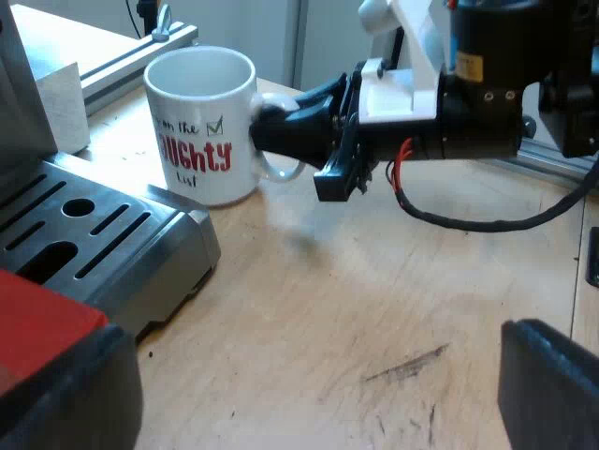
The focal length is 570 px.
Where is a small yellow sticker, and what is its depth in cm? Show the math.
Position in the image: (470, 66)
Opposite edges: (456, 64), (482, 70)
Size in pixels = √((482 - 456)² + (70 - 64)²) = 27 px
Actual size ≈ 1.5 cm
Distance = focal length × actual size / size in pixels = 570 × 1.5 / 27 = 31.7 cm
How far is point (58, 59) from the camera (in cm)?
45.4
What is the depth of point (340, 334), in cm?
37.3
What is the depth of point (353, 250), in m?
0.439
